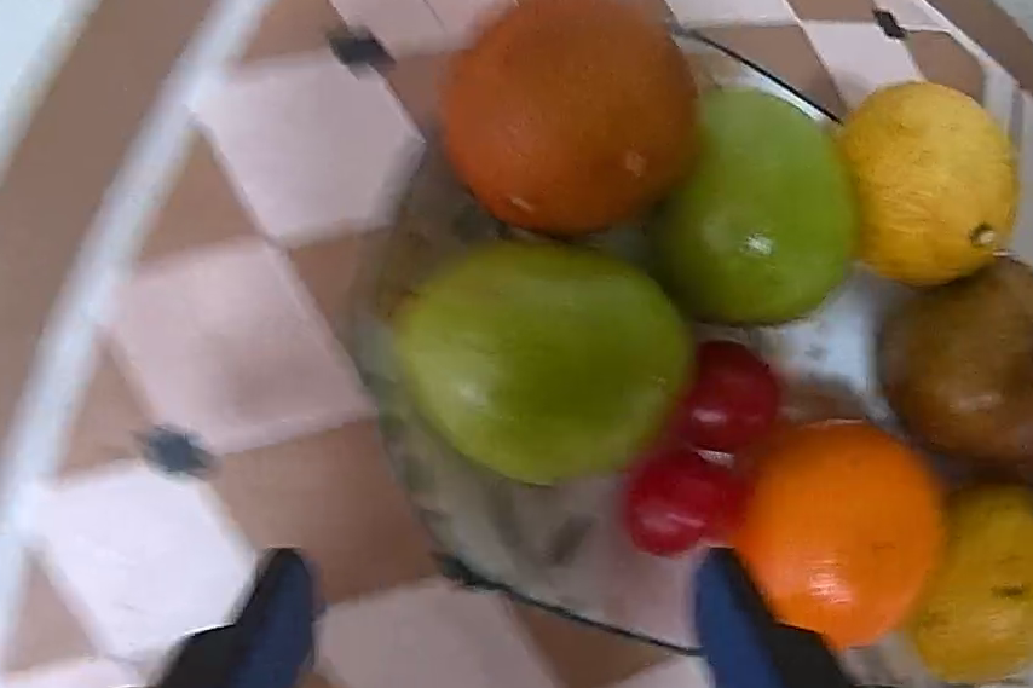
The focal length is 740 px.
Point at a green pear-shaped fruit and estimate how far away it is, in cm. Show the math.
Location: (538, 360)
Edge pixels: (432, 276), (651, 436)
Size in pixels = sqrt((651 - 432)**2 + (436 - 276)**2) = 271 px
Real size ~ 5.6 cm
Depth = focal length * real size / size in pixels = 740 * 5.6 / 271 = 15.3 cm
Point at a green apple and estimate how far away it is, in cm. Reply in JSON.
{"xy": [756, 219], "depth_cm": 15.7}
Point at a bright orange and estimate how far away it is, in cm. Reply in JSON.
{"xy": [837, 524], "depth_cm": 16.3}
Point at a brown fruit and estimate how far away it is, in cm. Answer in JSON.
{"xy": [980, 360], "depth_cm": 17.3}
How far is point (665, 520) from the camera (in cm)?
17.6
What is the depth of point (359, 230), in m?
0.190
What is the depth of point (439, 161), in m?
0.167
